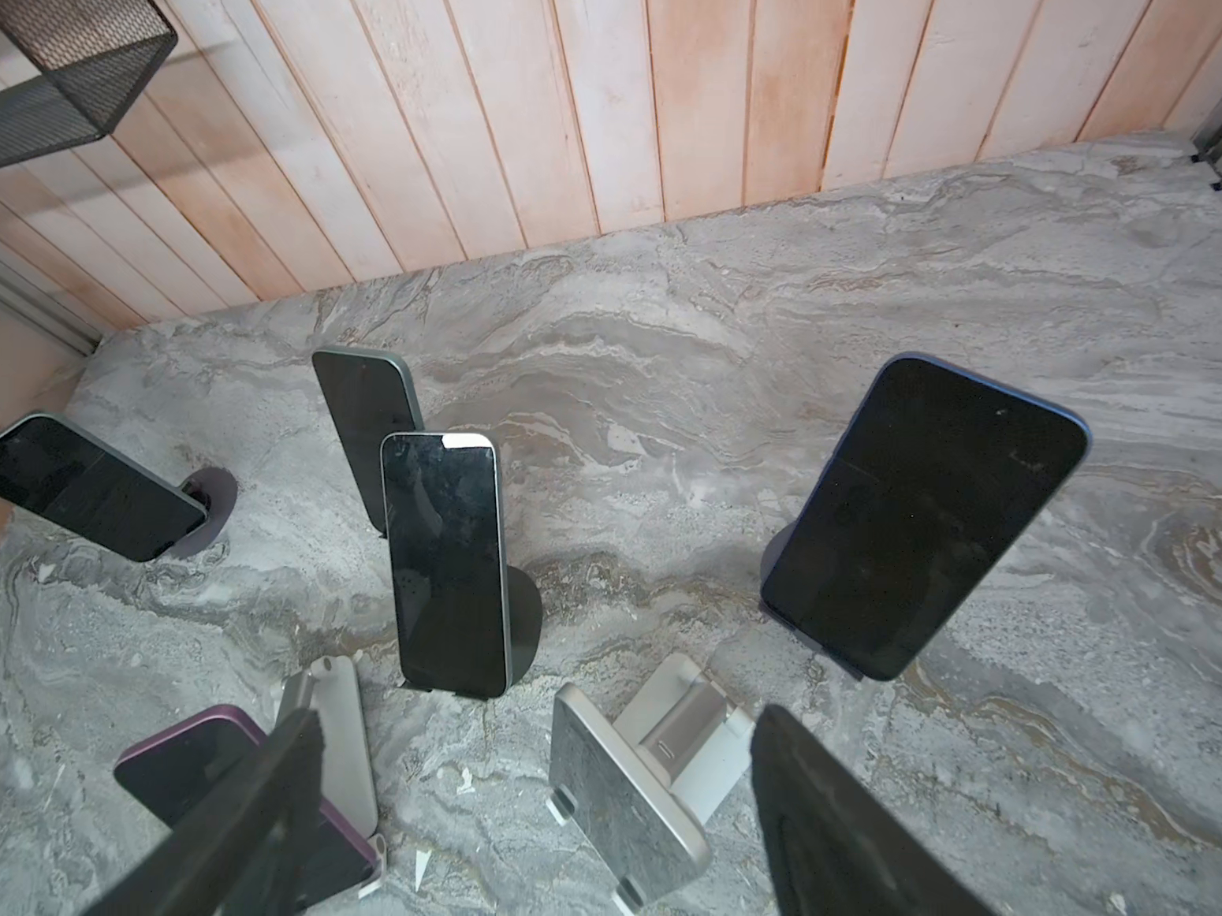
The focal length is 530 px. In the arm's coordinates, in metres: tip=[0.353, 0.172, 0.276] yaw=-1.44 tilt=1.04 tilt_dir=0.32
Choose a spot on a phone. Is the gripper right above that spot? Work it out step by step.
Phone: pixel (958, 454)
Where the gripper would land: (624, 754)
Error right in the image ≈ 0.143 m
Error up in the image ≈ 0.097 m
Image right, in the arm's axes = (cos(yaw), sin(yaw)) = (cos(-1.44), sin(-1.44)) = (0.130, -0.991)
Image up, in the arm's axes = (-sin(yaw), cos(yaw)) = (0.991, 0.130)
Move = error right × image right + error up × image up = 0.143 × (0.130, -0.991) + 0.097 × (0.991, 0.130) = (0.115, -0.129) m
Target = tip + move = (0.353, 0.172) + (0.115, -0.129) = (0.468, 0.043) m
Distance to move = √(0.115² + (-0.129)²) = 0.173 m
Lined up (within 0.02 m)? 0.173 ≥ 0.02, so no
